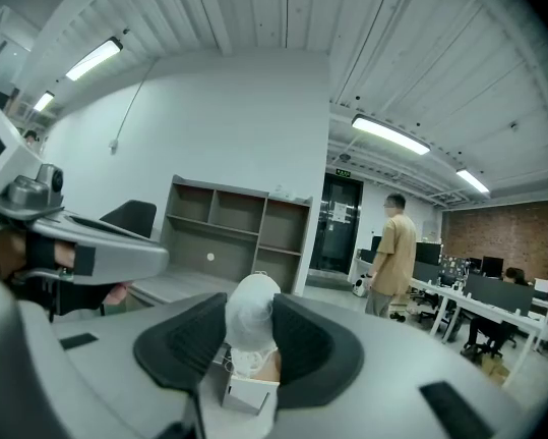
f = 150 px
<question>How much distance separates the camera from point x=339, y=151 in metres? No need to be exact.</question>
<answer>2.6</answer>
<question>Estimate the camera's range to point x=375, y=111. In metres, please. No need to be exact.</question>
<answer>1.7</answer>
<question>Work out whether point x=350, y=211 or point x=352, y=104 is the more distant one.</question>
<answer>point x=350, y=211</answer>
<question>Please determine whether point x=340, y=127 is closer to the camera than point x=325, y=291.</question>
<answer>Yes</answer>
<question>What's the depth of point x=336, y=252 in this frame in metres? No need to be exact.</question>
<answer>3.7</answer>
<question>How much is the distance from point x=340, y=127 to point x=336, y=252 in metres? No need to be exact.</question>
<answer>2.8</answer>
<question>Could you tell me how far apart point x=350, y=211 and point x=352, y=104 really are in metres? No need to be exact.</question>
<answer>2.6</answer>
